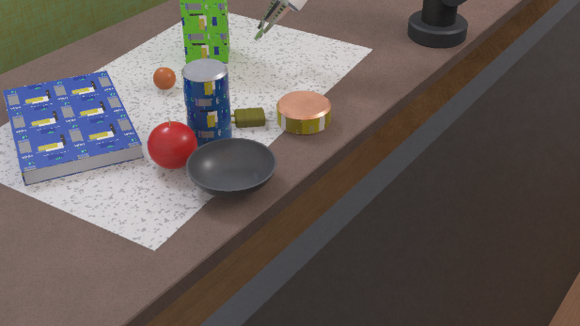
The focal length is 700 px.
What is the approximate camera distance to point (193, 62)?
3.318ft

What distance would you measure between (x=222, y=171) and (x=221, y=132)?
67 mm

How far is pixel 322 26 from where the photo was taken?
1397 mm

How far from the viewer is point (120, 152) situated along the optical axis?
101.1cm

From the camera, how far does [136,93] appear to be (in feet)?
3.876

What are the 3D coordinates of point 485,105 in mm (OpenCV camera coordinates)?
(188, -55, 669)

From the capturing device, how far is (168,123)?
0.987m

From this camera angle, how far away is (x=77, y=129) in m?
1.049

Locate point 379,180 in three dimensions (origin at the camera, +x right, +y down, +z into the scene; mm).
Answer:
(69, 14, 541)

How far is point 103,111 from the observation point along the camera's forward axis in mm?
1090

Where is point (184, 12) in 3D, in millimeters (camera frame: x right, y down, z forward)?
(-181, -259, 1206)

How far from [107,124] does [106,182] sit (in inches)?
4.61

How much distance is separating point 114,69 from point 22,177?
0.326 meters

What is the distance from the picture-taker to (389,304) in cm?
64.7

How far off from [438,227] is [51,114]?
66.4 cm

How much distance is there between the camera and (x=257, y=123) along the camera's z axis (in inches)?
42.82
